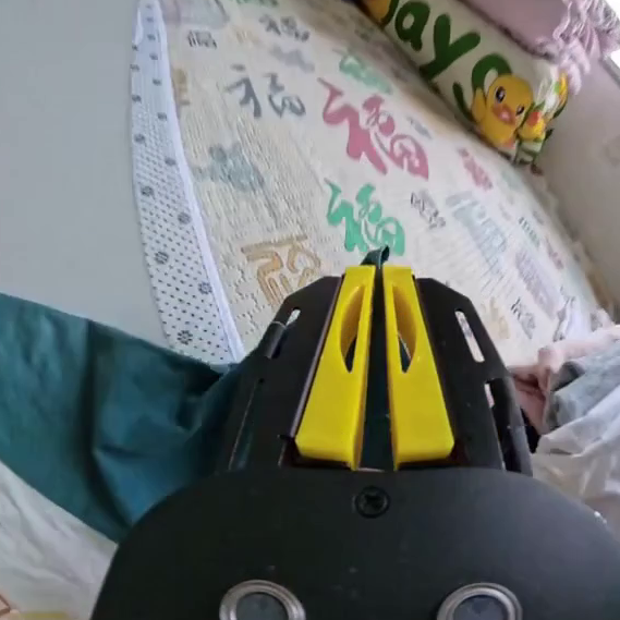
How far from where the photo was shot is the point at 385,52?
62.7 cm

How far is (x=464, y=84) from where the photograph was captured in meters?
0.600

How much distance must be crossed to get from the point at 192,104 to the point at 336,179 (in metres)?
0.199

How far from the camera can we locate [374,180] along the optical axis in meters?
0.385

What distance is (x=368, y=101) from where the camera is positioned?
46.7cm

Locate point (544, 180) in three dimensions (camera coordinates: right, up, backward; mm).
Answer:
(958, 522, -933)

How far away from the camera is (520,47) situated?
0.449 meters

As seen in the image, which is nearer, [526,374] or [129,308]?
[129,308]

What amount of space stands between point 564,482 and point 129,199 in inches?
16.65

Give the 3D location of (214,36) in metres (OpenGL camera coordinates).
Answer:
(-0.181, 0.414, -0.354)

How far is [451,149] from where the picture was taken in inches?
22.26

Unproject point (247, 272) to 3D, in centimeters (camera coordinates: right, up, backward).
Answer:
(-5.5, 3.1, -26.6)

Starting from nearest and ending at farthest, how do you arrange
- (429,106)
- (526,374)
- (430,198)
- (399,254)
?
1. (526,374)
2. (399,254)
3. (430,198)
4. (429,106)

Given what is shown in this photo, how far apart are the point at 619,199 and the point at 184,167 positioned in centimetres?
142.8

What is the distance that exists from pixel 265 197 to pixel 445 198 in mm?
325

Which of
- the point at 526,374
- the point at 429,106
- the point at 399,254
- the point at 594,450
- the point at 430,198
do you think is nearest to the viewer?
the point at 594,450

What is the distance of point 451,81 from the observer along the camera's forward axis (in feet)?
2.053

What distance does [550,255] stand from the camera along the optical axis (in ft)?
2.128

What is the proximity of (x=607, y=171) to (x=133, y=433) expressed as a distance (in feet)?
4.925

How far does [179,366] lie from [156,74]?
33.2 cm

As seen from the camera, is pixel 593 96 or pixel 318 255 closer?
pixel 318 255

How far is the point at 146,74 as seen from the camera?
0.271 meters

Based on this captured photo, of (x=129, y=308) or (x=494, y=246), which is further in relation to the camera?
(x=494, y=246)
